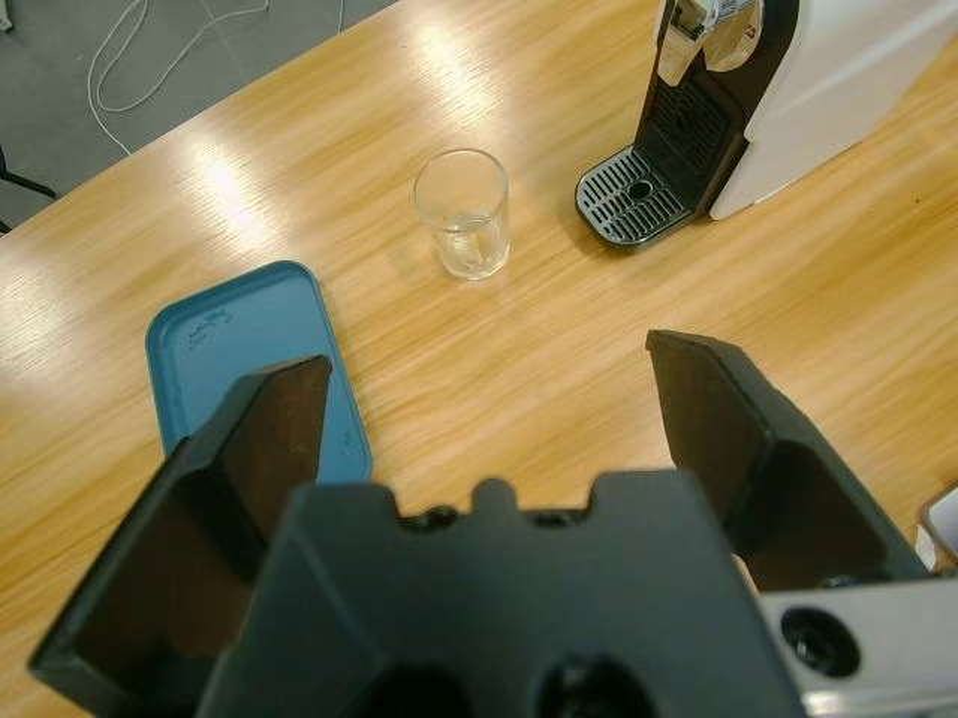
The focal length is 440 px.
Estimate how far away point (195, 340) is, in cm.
41.7
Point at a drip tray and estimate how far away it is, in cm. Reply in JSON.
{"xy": [626, 201], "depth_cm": 38.0}
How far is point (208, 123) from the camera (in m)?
0.478
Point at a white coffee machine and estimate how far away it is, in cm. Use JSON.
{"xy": [767, 86], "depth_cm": 25.0}
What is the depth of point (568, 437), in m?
0.362
